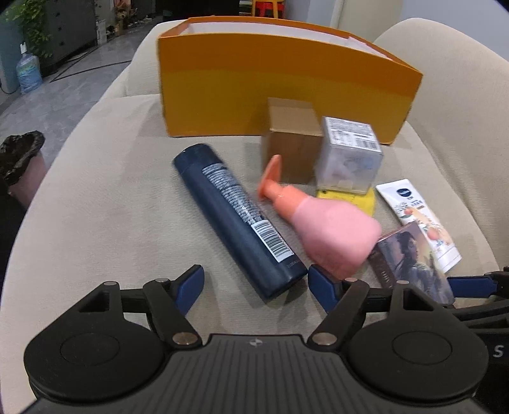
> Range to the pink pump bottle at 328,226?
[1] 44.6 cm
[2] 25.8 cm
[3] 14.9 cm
[3]
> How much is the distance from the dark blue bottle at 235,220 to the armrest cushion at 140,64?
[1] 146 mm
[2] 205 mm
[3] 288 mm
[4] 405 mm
[4]
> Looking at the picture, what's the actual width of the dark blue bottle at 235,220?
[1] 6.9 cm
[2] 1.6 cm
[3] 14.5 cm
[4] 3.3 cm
[4]
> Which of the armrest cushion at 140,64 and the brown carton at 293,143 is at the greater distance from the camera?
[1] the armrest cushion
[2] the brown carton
[1]
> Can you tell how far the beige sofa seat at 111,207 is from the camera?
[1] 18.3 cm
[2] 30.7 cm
[1]
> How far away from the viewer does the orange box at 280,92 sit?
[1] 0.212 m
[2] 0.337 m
[1]
